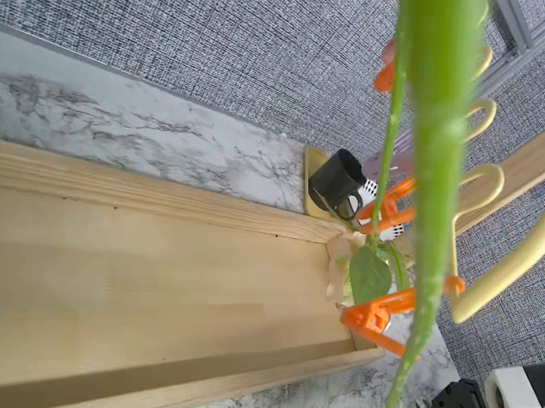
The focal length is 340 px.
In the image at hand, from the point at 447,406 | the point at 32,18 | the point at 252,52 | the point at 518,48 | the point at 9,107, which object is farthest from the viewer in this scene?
the point at 518,48

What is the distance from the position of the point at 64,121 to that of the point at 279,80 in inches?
14.11

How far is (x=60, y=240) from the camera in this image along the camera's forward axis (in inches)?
15.29

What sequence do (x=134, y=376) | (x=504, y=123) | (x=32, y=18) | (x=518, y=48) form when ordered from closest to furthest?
1. (x=134, y=376)
2. (x=32, y=18)
3. (x=518, y=48)
4. (x=504, y=123)

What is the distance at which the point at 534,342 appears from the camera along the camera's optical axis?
635 mm

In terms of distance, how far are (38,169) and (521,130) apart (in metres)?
0.880

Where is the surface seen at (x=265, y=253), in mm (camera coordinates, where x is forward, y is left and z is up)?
(540, 6, -74)

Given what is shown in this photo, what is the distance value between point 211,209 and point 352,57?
417mm

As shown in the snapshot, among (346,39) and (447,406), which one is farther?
(346,39)

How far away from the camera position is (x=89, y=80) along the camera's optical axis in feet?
1.731

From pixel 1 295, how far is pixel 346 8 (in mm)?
589

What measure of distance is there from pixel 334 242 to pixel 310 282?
3.78 inches

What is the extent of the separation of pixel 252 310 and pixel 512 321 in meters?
0.625

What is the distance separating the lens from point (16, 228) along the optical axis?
37.3 cm

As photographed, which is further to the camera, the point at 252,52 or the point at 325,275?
the point at 252,52

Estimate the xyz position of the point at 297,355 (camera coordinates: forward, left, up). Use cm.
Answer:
(47.0, -3.7, -20.3)

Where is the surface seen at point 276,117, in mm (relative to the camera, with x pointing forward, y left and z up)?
(758, -17, 167)

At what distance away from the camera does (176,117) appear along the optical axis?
58.6 centimetres

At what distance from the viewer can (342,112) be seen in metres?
0.797

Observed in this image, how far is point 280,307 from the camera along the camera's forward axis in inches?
19.70

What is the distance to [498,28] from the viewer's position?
69.1 centimetres

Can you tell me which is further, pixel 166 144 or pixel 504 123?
pixel 504 123

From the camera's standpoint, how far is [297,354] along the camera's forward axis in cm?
47.3
